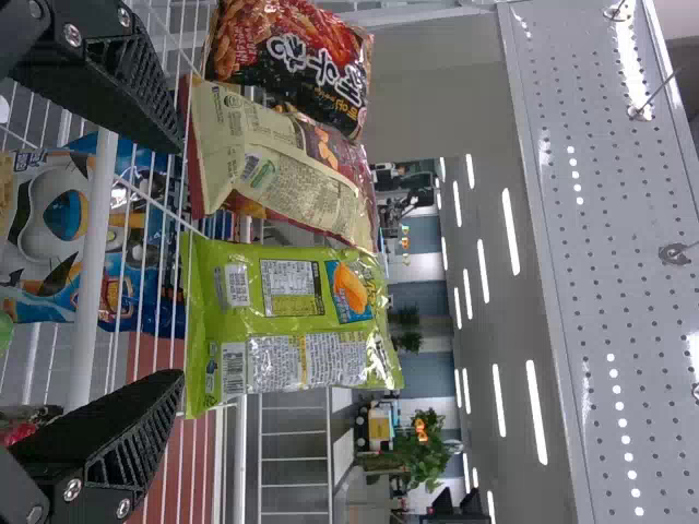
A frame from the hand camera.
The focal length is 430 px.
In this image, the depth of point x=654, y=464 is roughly 15.9 in.
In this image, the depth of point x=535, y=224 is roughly 18.9 in.
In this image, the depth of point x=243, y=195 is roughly 16.5 in.
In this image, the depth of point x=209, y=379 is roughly 14.8 in.
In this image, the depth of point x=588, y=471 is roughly 16.1 in.
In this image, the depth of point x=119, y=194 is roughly 18.4 in.
